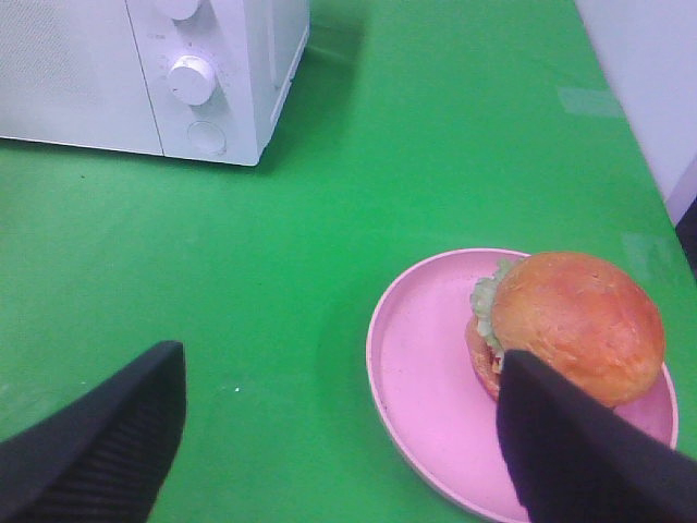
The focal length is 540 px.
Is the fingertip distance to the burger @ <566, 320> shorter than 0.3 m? Yes.
